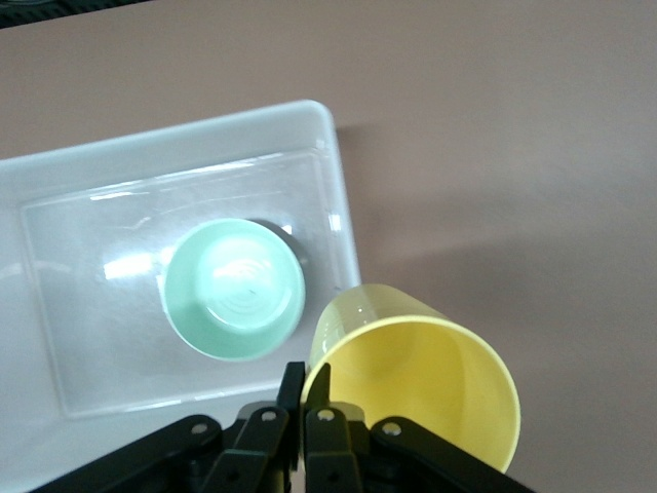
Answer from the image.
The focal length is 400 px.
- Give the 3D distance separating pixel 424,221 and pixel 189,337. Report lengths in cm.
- 23.8 cm
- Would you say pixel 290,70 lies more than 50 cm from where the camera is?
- no
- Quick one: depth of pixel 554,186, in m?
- 0.364 m
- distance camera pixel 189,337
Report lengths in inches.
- 14.0 in
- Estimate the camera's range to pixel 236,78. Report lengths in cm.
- 36.5 cm
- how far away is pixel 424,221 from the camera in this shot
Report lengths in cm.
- 36.8 cm
